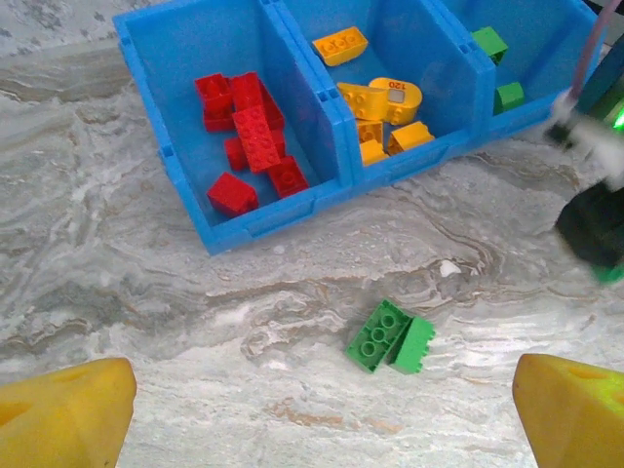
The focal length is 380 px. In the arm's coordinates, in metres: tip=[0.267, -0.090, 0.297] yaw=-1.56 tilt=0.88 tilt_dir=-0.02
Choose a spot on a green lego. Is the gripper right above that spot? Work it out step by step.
Green lego: at (369, 348)
Spot straight below the gripper: (310, 401)
Offset right in the picture ≈ 0.052 m
Offset up in the picture ≈ 0.045 m
Picture right, in the arm's axes = (cos(yaw), sin(yaw)) = (cos(-1.56), sin(-1.56)) = (0.011, -1.000)
Picture up, in the arm's axes = (-sin(yaw), cos(yaw)) = (1.000, 0.011)
Move = offset right · picture right + offset up · picture up = 0.052 · (0.011, -1.000) + 0.045 · (1.000, 0.011) = (0.046, -0.052) m
Goal = tip + move = (0.267, -0.090) + (0.046, -0.052) = (0.313, -0.142) m
Length of the move = √(0.046² + (-0.052)²) = 0.069 m
Lined up (within 0.02 m)? 0.069 ≥ 0.02, so no
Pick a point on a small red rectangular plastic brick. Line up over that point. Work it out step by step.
Small red rectangular plastic brick: at (232, 197)
Spot straight below the gripper: (310, 401)
Offset right in the picture ≈ -0.082 m
Offset up in the picture ≈ 0.188 m
Picture right, in the arm's axes = (cos(yaw), sin(yaw)) = (cos(-1.56), sin(-1.56)) = (0.011, -1.000)
Picture up, in the arm's axes = (-sin(yaw), cos(yaw)) = (1.000, 0.011)
Move = offset right · picture right + offset up · picture up = -0.082 · (0.011, -1.000) + 0.188 · (1.000, 0.011) = (0.187, 0.084) m
Goal = tip + move = (0.267, -0.090) + (0.187, 0.084) = (0.454, -0.006) m
Length of the move = √(0.187² + 0.084²) = 0.205 m
Lined up before the move (within 0.02 m)? 0.205 ≥ 0.02, so no
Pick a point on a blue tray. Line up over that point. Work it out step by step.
Blue tray: at (174, 43)
Spot straight below the gripper: (310, 401)
Offset right in the picture ≈ -0.151 m
Offset up in the picture ≈ 0.345 m
Picture right, in the arm's axes = (cos(yaw), sin(yaw)) = (cos(-1.56), sin(-1.56)) = (0.011, -1.000)
Picture up, in the arm's axes = (-sin(yaw), cos(yaw)) = (1.000, 0.011)
Move = offset right · picture right + offset up · picture up = -0.151 · (0.011, -1.000) + 0.345 · (1.000, 0.011) = (0.343, 0.155) m
Goal = tip + move = (0.267, -0.090) + (0.343, 0.155) = (0.610, 0.065) m
Length of the move = √(0.343² + 0.155²) = 0.376 m
Lined up before the move (within 0.02 m)? 0.376 ≥ 0.02, so no
